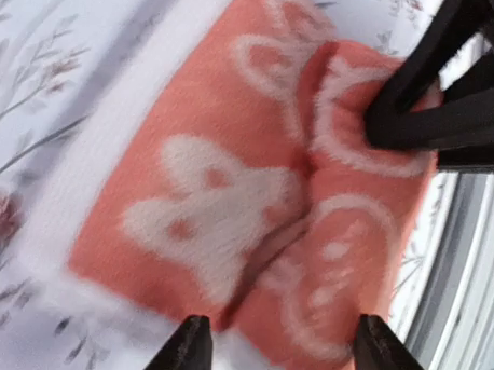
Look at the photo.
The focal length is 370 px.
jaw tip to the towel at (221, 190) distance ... 4.4 centimeters
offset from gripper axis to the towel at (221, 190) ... 1.8 centimeters to the left / 2.9 centimeters up
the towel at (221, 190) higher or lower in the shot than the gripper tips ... higher
